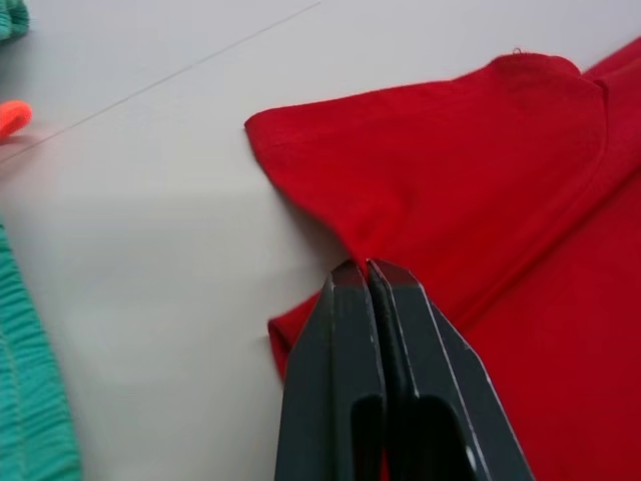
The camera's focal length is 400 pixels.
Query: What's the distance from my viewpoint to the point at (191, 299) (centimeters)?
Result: 11.1 cm.
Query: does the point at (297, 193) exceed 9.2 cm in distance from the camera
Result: Yes.
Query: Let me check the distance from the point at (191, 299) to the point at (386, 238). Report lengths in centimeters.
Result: 5.7 cm.
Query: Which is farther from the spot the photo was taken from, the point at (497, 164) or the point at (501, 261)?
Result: The point at (497, 164).
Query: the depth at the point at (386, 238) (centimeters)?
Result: 11.1 cm.
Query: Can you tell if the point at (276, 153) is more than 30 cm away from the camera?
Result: No.
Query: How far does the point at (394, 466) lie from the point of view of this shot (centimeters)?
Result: 6.3 cm.
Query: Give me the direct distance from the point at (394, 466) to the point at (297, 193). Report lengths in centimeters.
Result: 8.6 cm.
